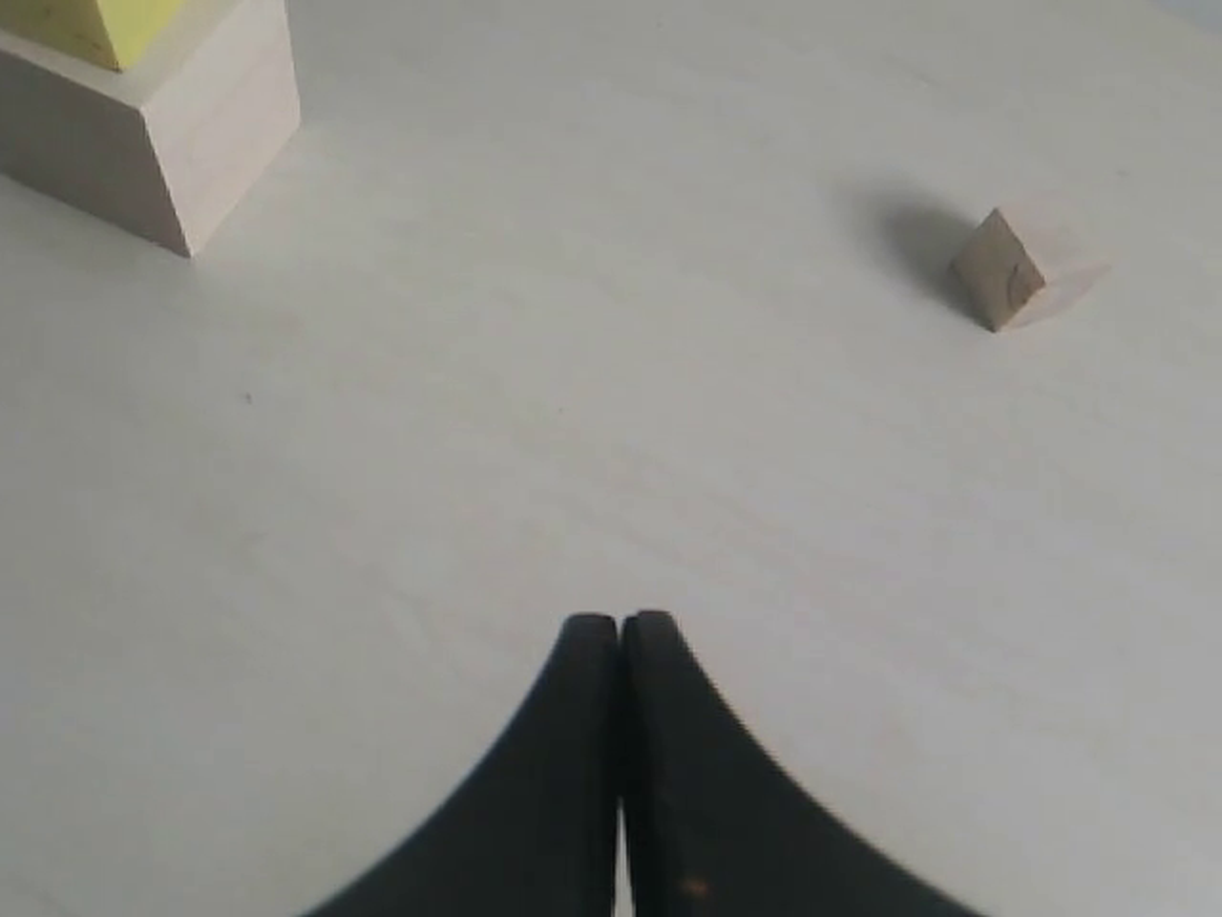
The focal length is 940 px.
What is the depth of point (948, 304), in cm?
42.2
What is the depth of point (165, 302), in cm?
35.5
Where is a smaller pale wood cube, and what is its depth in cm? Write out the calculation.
Pixel: (1024, 266)
Edges: (981, 228), (1064, 311)
Size in the image = √((1064 − 981)² + (311 − 228)²) = 117 px
Actual size ≈ 5.3 cm
Distance = focal length × actual size ÷ size in the image = 940 × 5.3 ÷ 117 = 42.6 cm
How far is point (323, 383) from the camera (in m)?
0.352
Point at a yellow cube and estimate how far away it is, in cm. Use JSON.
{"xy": [107, 33], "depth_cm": 28.4}
